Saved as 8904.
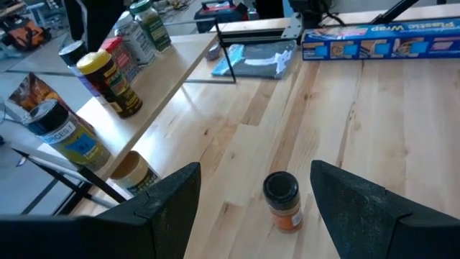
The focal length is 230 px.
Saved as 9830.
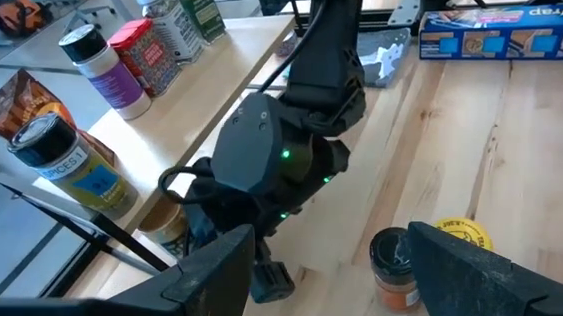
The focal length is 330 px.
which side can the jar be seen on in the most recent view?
right
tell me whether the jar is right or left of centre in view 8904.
left
